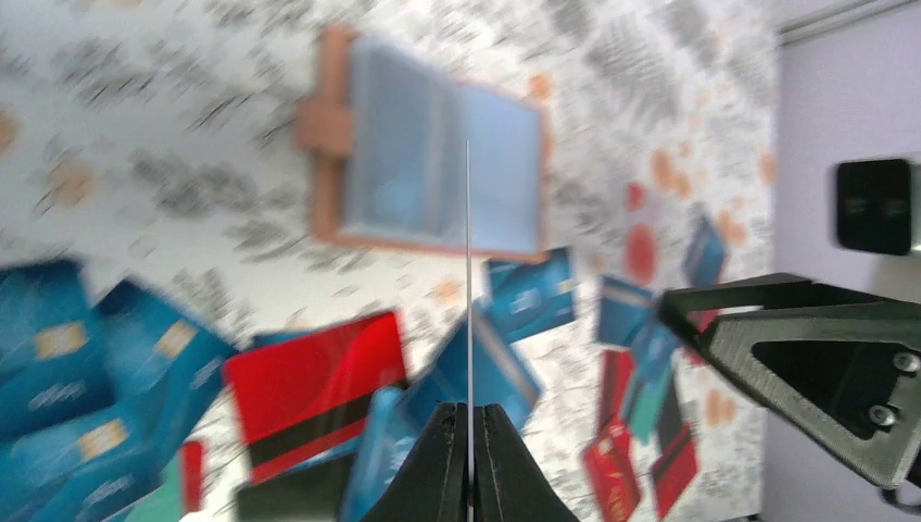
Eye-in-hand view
Input: If the camera may only move in a straight line, which of the red card @ (305, 381) or the blue card @ (532, 307) is the shorter trip to bump?
Output: The red card
Input: If the red card @ (305, 381) gets picked up only if it is not closer to the camera than the blue card @ (532, 307), does the red card @ (305, 381) get picked up?
Output: No
Input: If the red card @ (305, 381) started tipping sideways toward the blue card @ (532, 307), which side of the red card @ (305, 381), right or left as the camera sees it, would need a brace?
Output: Right
Input: In standard image coordinates, is the x value of the red card @ (305, 381) greater than half the image width?
Output: No
